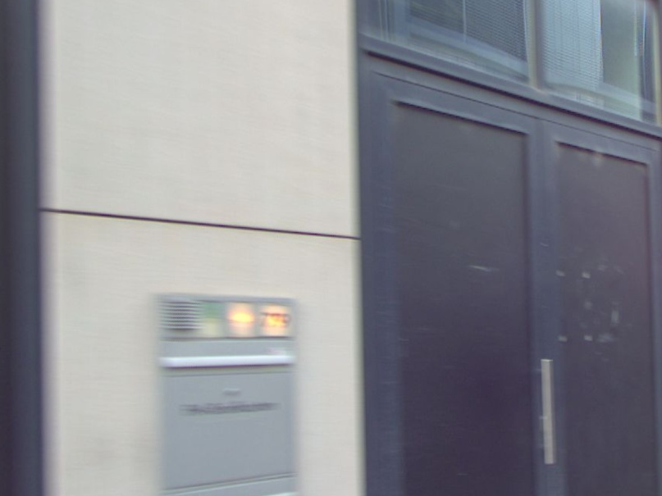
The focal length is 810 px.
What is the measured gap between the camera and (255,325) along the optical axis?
246 centimetres

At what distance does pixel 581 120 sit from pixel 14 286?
2438 millimetres

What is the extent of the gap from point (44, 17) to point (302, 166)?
81 cm

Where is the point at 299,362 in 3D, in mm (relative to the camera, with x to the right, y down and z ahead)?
(-88, 342, 2526)

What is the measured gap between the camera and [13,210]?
2142mm

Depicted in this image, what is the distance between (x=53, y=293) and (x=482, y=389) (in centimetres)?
155

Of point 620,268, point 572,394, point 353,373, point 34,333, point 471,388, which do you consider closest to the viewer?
point 34,333

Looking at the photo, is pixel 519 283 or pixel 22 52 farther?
pixel 519 283

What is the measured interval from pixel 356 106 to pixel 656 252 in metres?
1.84

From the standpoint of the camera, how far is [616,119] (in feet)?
12.2

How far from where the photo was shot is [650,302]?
3.75m

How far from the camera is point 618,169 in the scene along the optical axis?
3654mm

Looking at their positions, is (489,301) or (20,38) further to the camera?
(489,301)

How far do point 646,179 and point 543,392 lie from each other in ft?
4.23

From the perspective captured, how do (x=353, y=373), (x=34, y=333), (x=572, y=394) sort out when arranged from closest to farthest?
(x=34, y=333) < (x=353, y=373) < (x=572, y=394)

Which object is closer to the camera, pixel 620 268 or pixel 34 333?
pixel 34 333

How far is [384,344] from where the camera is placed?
2740 millimetres

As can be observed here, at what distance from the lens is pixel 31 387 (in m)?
2.09

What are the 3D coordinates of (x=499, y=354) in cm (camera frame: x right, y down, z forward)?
(66, 40, 306)

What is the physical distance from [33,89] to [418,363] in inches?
58.0

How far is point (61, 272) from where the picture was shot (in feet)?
7.13

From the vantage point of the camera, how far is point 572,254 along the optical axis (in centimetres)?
345

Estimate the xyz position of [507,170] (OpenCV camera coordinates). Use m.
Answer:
(0.71, -0.30, 3.23)
